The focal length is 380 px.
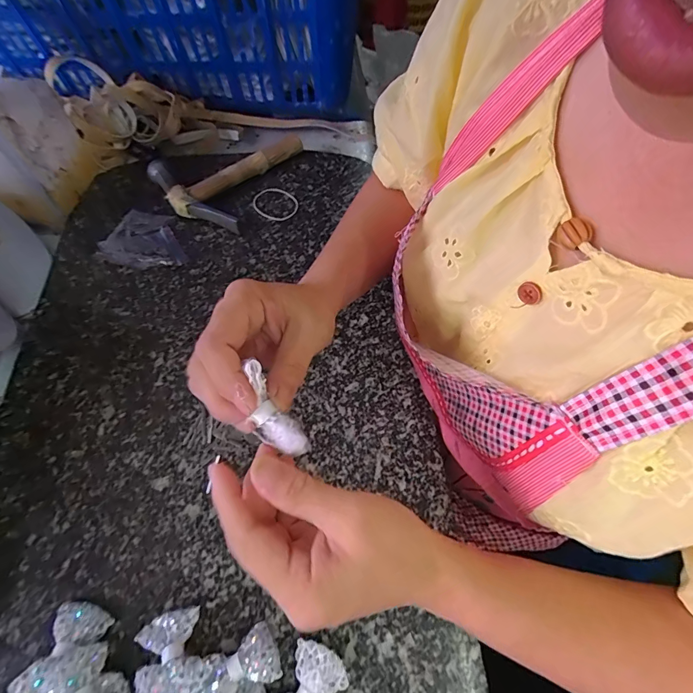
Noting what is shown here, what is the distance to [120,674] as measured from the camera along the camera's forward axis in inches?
9.77

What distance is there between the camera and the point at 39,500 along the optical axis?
0.30 m

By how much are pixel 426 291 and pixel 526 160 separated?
0.341 feet

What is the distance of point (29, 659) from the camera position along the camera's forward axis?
0.844ft

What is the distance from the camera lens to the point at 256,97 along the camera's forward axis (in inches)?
20.79

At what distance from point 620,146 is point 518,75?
6.6 centimetres

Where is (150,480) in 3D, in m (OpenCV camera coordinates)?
(-0.160, 0.109, 0.312)

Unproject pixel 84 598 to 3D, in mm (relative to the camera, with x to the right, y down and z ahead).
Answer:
(-186, 179, 272)

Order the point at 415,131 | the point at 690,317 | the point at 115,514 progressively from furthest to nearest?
the point at 115,514, the point at 415,131, the point at 690,317

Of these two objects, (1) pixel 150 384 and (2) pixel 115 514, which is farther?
(1) pixel 150 384

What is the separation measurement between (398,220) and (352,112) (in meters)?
0.37

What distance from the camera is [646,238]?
0.495ft

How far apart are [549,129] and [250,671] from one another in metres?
0.35

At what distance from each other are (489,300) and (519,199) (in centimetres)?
5.5

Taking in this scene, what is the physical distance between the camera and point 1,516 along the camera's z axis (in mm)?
298

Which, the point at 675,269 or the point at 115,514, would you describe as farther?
the point at 115,514

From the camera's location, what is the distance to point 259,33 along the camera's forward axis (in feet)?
1.52

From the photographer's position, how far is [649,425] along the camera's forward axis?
6.06 inches

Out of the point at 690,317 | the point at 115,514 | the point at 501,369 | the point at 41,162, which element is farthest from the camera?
the point at 41,162

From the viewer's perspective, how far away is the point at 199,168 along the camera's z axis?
1.570 feet

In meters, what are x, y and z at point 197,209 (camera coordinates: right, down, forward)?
(-0.168, -0.154, 0.431)

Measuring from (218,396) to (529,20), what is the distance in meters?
0.23

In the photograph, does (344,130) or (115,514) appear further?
(344,130)
